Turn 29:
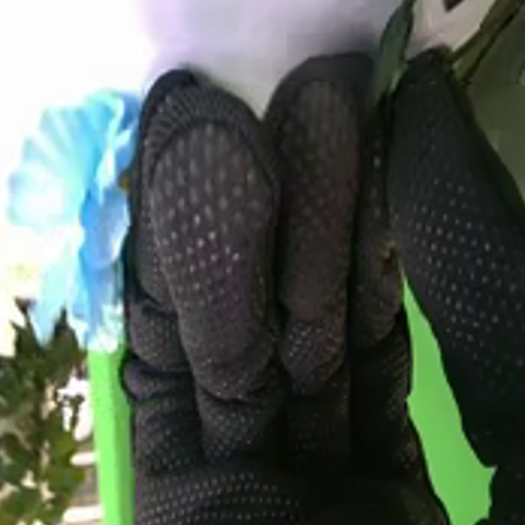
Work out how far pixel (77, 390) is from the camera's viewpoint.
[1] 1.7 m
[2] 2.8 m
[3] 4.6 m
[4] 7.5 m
[2] 2.8 m

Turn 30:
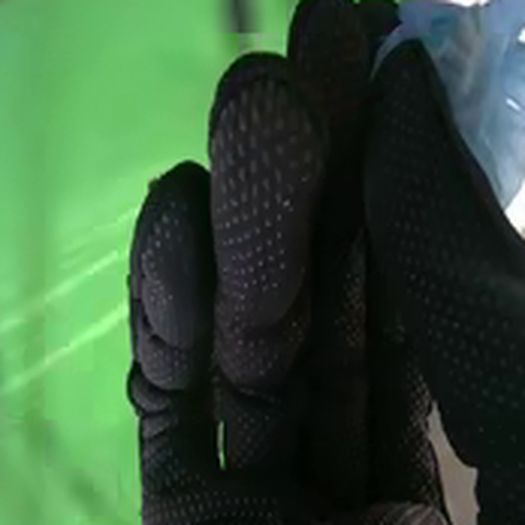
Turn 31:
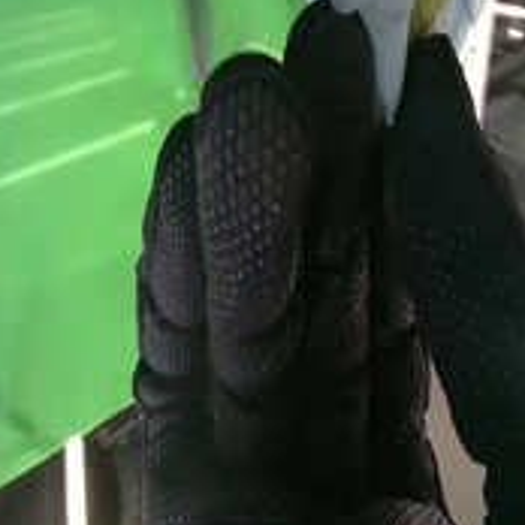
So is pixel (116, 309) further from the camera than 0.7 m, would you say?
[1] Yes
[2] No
[1] Yes

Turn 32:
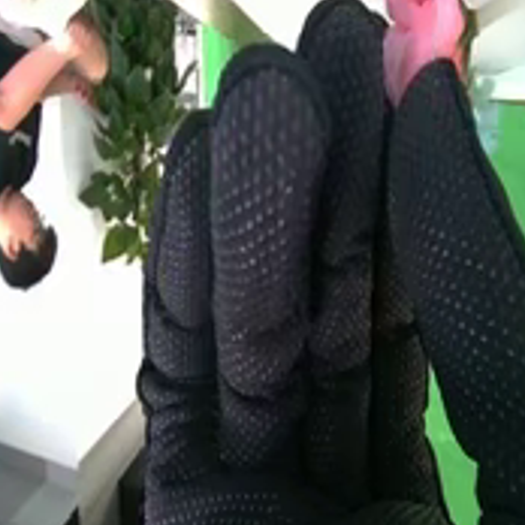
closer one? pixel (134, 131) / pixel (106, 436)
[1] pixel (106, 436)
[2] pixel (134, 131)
[2] pixel (134, 131)

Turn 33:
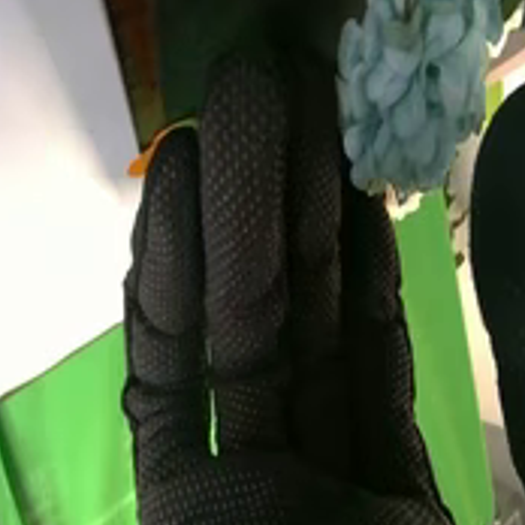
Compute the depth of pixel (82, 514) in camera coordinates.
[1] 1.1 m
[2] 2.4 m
[1] 1.1 m

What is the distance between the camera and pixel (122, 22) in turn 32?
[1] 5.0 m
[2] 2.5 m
[2] 2.5 m

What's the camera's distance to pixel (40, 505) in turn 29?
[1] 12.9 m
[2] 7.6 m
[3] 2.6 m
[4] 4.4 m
[3] 2.6 m

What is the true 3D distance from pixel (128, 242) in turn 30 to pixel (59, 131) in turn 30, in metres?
0.3 m

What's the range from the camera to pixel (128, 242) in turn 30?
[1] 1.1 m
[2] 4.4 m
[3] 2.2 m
[1] 1.1 m

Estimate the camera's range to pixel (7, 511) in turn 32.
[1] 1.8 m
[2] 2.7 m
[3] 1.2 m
[2] 2.7 m

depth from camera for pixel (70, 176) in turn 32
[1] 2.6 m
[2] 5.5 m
[1] 2.6 m

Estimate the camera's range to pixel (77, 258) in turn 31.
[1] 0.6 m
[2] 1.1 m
[2] 1.1 m

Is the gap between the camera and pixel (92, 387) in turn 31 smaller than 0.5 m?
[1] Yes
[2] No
[2] No

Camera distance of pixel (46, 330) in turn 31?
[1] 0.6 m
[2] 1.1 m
[2] 1.1 m

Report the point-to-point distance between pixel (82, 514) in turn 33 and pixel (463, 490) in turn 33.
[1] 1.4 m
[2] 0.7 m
[1] 1.4 m

